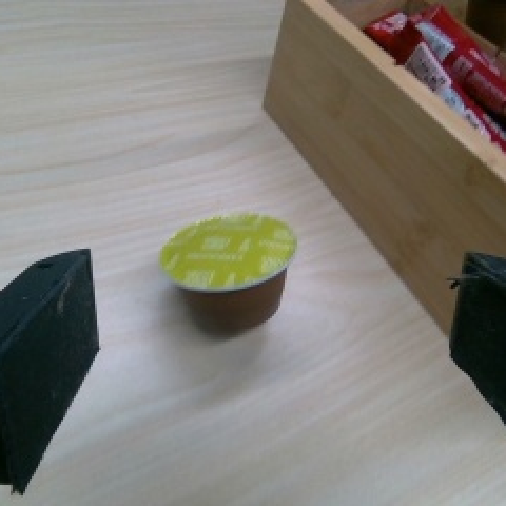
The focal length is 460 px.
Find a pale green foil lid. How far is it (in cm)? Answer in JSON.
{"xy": [228, 251], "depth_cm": 17.5}
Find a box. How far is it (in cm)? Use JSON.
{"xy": [437, 197], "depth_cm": 19.1}
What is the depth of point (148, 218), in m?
0.226
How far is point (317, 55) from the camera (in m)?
0.237
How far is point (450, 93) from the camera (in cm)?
19.3
